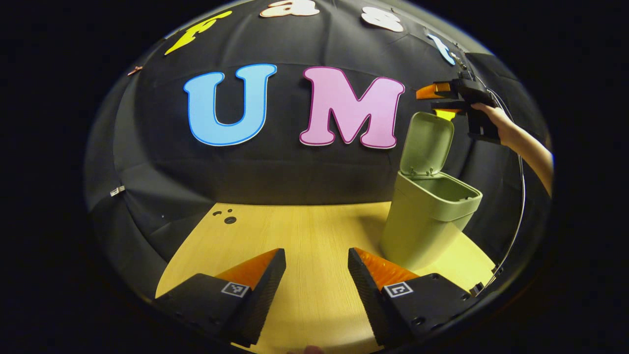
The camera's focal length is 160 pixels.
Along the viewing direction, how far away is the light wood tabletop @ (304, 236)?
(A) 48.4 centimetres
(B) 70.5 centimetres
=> A
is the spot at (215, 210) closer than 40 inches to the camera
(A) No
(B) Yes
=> B
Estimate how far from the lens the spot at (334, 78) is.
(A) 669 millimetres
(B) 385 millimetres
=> B
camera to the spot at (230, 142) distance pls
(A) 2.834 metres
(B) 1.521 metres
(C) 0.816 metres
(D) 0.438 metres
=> D
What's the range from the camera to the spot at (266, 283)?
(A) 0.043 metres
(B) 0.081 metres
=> B
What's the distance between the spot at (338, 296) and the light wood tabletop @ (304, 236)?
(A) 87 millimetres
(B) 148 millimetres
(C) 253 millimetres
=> C
